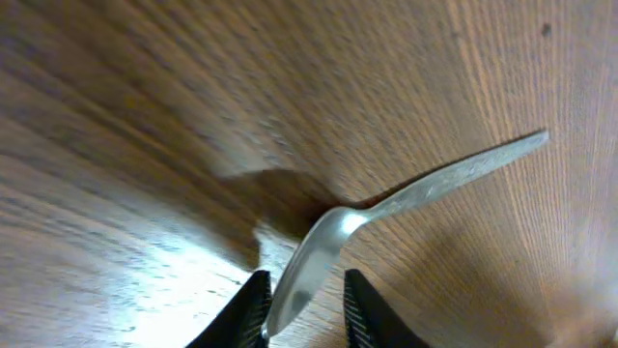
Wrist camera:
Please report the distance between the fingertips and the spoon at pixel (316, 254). 12 millimetres.
